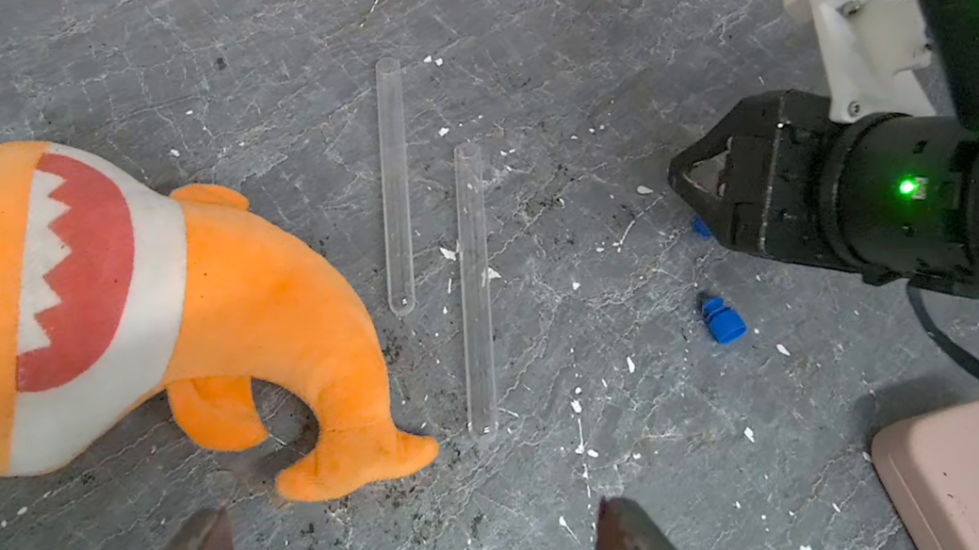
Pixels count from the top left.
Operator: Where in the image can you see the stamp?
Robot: I don't see the stamp anywhere in the frame.
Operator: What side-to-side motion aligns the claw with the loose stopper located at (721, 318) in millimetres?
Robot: 158 mm right.
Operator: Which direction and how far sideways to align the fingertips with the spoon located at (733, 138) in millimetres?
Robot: I can't see the spoon here.
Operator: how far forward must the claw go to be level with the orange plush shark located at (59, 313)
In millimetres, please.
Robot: Estimated 116 mm.
